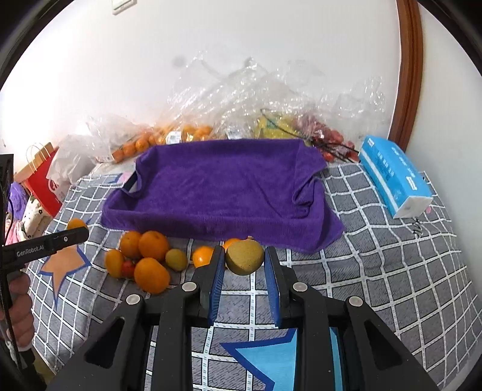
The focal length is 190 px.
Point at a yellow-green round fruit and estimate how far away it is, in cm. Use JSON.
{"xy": [245, 256], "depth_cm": 11.4}
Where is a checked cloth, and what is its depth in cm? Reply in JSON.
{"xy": [392, 259], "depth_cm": 17.6}
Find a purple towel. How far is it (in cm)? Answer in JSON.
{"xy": [223, 189], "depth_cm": 30.3}
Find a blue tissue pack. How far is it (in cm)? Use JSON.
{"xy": [392, 174], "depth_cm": 22.0}
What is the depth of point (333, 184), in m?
0.292
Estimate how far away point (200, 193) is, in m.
0.303
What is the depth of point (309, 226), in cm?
20.3
